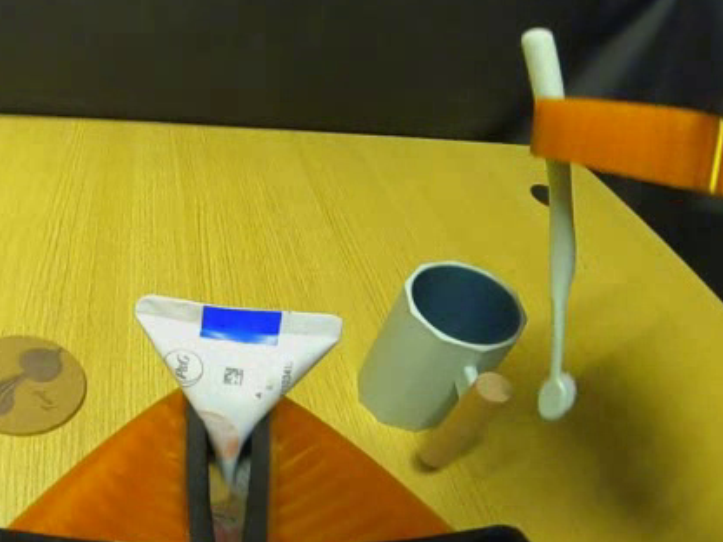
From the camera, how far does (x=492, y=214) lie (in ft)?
1.828

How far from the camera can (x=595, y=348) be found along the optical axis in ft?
1.382

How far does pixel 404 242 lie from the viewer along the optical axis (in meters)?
0.467

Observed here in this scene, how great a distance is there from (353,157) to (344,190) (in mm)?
82

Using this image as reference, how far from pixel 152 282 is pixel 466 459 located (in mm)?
235

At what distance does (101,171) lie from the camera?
1.415 ft

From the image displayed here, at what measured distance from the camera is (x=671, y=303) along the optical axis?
0.500 meters

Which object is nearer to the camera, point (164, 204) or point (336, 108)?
point (164, 204)

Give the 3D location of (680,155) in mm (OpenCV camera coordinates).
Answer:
(100, -33, 148)

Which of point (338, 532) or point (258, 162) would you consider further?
point (258, 162)

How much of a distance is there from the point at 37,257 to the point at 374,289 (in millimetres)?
239

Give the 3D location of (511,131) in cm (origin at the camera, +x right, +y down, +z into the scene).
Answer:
(22.3, -21.6, 75.9)

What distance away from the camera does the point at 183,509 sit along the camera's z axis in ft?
0.301

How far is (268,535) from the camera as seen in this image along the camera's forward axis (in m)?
0.089

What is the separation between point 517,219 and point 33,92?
1.750 ft

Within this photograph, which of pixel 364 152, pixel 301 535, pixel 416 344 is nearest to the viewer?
pixel 301 535

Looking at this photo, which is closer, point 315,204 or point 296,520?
point 296,520

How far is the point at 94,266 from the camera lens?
0.342m

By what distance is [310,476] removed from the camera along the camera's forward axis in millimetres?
109

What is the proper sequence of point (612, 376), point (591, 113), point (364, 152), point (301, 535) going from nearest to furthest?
point (301, 535), point (591, 113), point (612, 376), point (364, 152)

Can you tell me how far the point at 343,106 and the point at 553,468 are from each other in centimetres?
49.9

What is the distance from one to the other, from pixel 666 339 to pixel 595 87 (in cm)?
46.2

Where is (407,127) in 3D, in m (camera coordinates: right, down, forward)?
(0.062, -0.201, 0.677)
